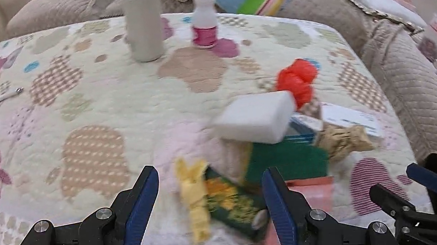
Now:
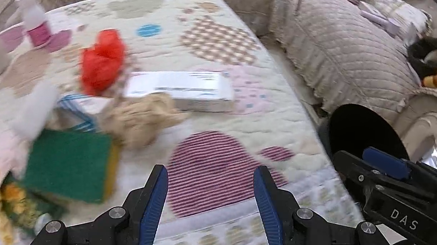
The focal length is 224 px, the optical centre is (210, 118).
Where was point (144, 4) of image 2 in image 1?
[297, 36]
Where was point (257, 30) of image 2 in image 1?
hidden
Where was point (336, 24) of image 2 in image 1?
[417, 80]
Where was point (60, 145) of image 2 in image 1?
[285, 150]
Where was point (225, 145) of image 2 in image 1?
[379, 169]
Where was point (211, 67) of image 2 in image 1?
[363, 109]
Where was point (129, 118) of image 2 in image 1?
[342, 139]
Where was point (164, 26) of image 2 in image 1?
[321, 64]
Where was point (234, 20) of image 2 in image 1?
[365, 71]
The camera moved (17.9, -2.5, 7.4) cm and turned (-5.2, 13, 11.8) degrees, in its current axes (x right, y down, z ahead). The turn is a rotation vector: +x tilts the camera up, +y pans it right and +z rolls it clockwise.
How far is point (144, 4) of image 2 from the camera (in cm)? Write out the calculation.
In image 1: (297, 36)
Lens distortion: too large to triangulate
Estimated depth ≈ 40.1 cm
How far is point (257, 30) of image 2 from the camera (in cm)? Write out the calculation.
In image 1: hidden, so can't triangulate
Estimated depth ≈ 114.4 cm
